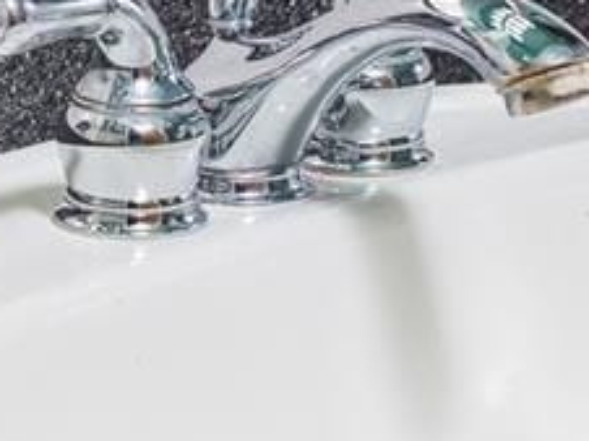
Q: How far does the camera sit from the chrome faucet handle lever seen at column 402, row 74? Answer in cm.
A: About 122.7 centimeters.
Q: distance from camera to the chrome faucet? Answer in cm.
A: About 119.4 centimeters.
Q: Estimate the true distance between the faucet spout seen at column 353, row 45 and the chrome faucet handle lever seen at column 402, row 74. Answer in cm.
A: About 4.6 centimeters.
